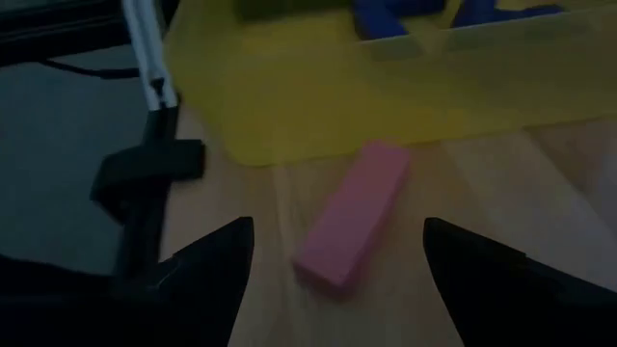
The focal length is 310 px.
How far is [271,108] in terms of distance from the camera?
0.475 feet

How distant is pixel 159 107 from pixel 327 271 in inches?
6.29

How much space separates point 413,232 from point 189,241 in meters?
0.100

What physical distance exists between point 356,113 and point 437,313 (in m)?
0.092

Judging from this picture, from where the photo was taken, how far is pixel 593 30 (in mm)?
128

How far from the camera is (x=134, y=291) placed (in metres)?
0.058

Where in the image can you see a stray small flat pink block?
[352, 212]

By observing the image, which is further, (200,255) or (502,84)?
(502,84)

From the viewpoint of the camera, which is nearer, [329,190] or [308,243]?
[308,243]

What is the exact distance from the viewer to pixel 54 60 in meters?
0.284

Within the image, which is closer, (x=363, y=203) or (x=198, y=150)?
(x=363, y=203)

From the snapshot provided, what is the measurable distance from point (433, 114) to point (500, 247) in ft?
0.296

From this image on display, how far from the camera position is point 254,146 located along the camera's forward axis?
0.162m

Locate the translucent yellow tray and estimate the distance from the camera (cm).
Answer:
(387,87), 14.1 cm

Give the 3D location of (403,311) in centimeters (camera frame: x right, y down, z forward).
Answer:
(3.4, 5.0, 11.4)

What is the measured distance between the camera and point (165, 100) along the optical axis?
21.1 centimetres

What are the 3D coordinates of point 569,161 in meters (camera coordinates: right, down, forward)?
(0.123, -0.006, 0.148)

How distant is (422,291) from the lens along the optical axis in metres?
0.118

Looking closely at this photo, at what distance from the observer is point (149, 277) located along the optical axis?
0.065 m
